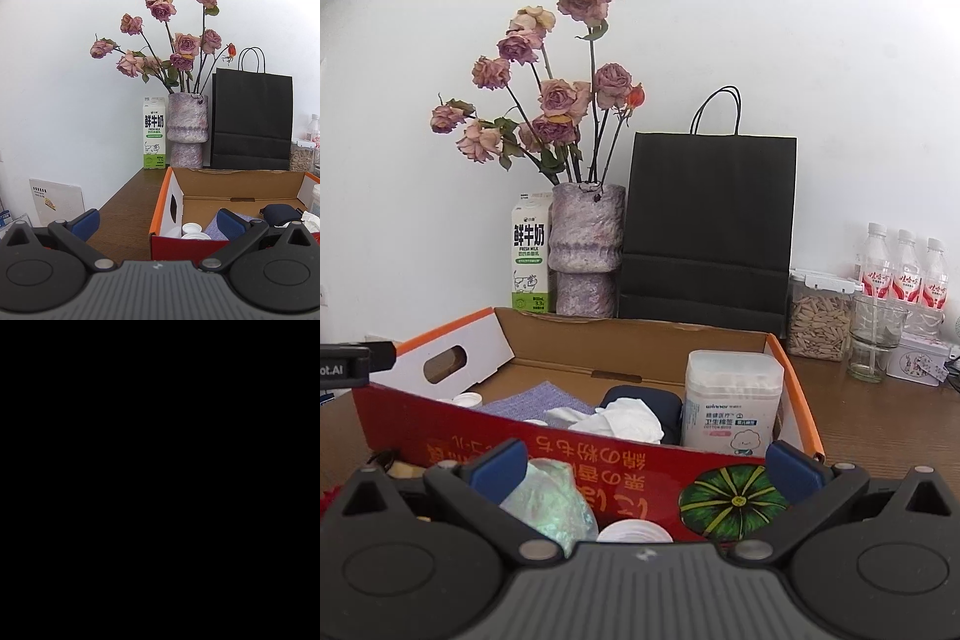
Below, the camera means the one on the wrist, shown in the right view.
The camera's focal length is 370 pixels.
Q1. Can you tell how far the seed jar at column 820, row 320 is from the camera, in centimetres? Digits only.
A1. 49.5

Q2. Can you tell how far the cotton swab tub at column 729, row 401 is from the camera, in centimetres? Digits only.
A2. 22.9

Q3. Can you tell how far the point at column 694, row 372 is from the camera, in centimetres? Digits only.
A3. 23.5

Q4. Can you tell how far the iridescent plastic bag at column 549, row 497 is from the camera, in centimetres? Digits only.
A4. 14.6

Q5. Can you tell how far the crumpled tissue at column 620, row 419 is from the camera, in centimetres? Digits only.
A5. 21.2

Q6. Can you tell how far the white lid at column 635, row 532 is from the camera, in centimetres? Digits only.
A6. 17.1

